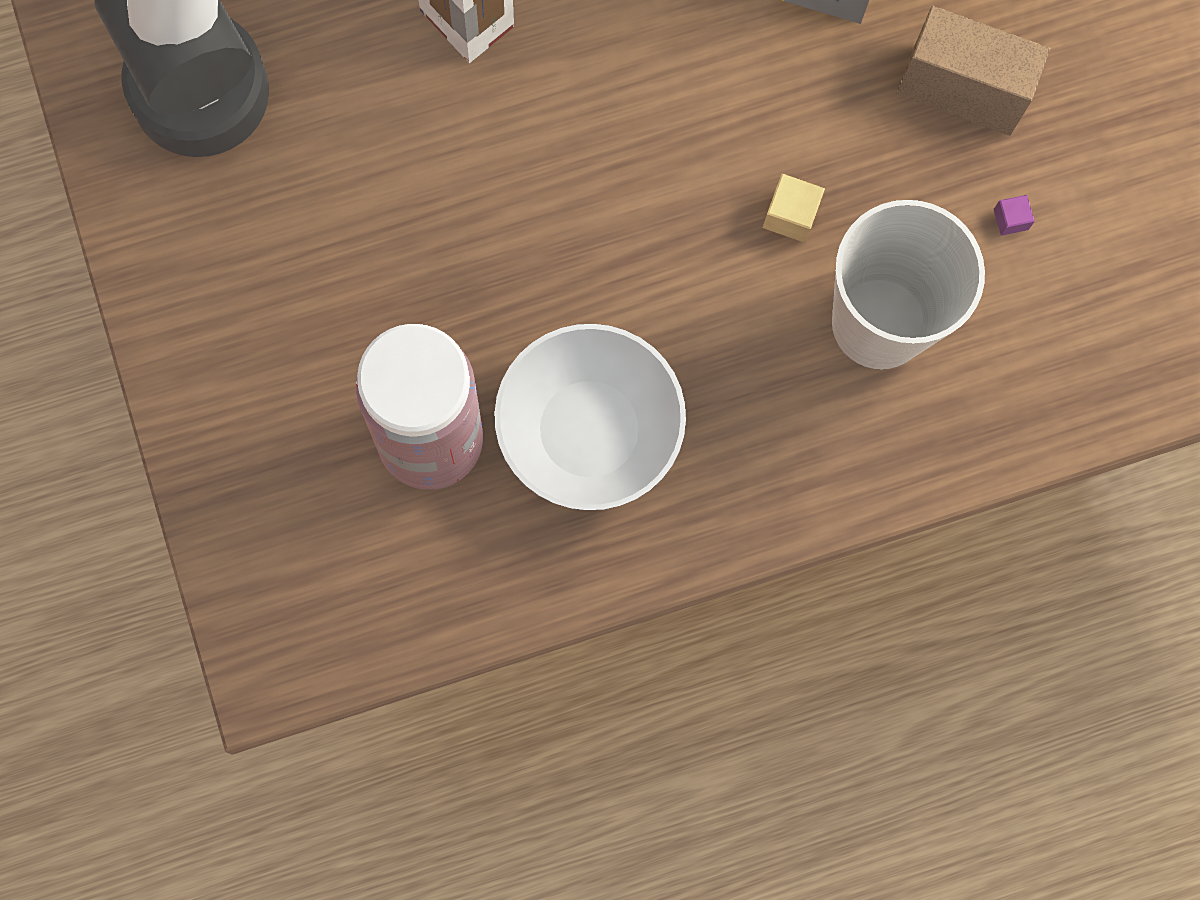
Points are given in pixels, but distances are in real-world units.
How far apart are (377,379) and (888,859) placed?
0.884 meters

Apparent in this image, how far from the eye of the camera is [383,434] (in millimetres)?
1016

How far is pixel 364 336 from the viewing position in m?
1.161

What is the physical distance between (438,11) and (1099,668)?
0.910 m

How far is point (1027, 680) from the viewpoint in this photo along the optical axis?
1743 mm

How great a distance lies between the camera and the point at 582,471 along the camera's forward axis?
1143mm

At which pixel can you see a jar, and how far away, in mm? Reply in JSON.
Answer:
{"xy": [420, 406], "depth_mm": 1000}

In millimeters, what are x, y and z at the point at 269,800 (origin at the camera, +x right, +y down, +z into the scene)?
(-286, 303, 1706)

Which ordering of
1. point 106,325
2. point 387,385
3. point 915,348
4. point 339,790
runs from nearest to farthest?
point 387,385 → point 915,348 → point 106,325 → point 339,790

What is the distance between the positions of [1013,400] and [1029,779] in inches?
25.98

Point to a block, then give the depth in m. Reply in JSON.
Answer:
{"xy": [793, 208], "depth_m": 1.155}

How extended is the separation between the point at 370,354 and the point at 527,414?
15.9cm

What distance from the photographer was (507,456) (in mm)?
1110

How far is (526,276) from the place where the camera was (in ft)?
3.842

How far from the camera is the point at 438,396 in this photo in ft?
3.284

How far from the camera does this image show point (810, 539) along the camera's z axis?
44.94 inches

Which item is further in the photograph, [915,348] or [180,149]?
[180,149]

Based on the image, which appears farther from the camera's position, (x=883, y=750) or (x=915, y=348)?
(x=883, y=750)

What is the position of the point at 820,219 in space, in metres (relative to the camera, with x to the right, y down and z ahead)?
(0.132, -0.138, 1.183)
